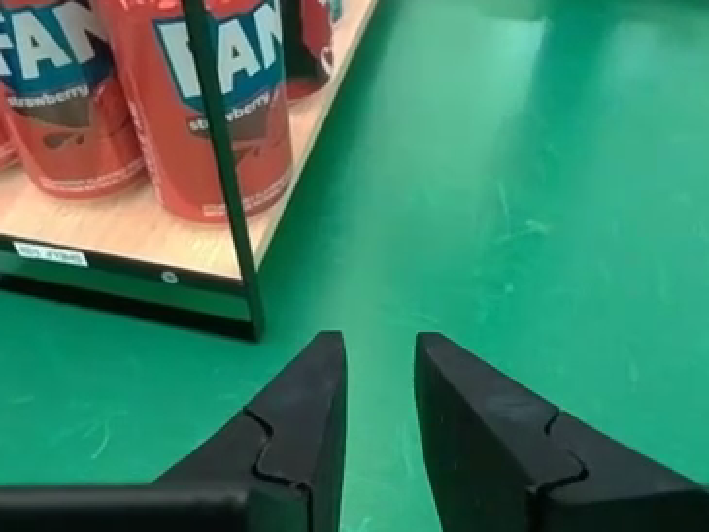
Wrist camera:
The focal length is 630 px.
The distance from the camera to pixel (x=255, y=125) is 244 millimetres.
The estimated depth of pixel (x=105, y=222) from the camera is 283 millimetres.
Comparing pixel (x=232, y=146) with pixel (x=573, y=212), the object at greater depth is pixel (x=573, y=212).
